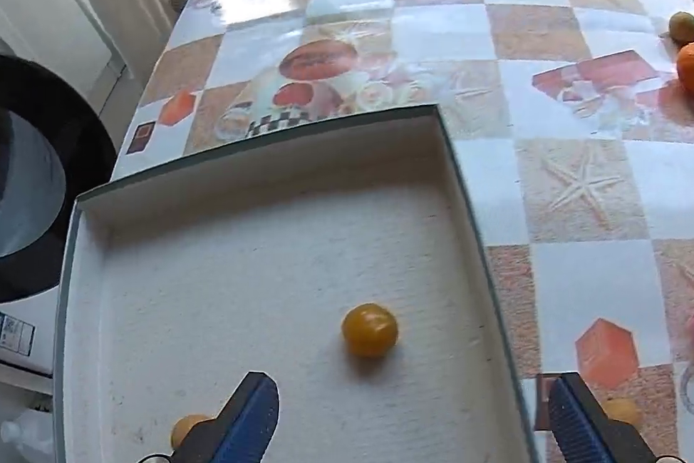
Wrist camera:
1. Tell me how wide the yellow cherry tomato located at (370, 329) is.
around 0.9 inches
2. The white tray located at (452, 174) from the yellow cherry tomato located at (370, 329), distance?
around 3.0 inches
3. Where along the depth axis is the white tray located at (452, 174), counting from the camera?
around 7.6 inches
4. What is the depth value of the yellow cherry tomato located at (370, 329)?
around 6.8 inches
